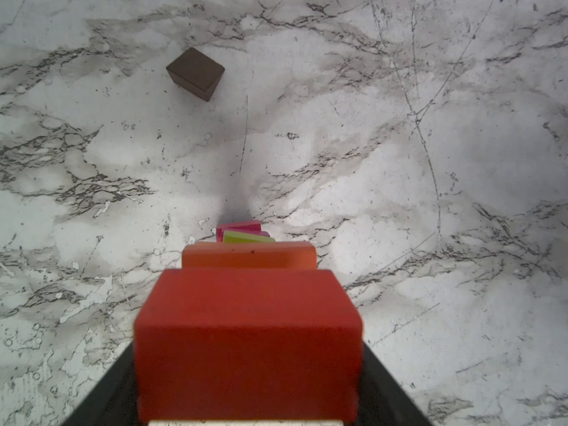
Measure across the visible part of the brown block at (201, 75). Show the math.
True span ≈ 3.2 cm
Edges: (174, 59), (216, 85)
Apparent span = sqrt((216 - 174)^2 + (85 - 59)^2) = 49 px
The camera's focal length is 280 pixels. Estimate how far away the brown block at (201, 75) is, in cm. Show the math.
Distance = focal length * true span / apparent span = 280 * 3.2 / 49 = 18.3 cm
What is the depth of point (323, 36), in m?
0.21
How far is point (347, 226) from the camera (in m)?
0.22
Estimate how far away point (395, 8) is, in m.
0.22
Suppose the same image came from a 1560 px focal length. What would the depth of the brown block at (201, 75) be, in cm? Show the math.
Distance = focal length * true span / apparent span = 1560 * 3.2 / 49 = 101.9 cm
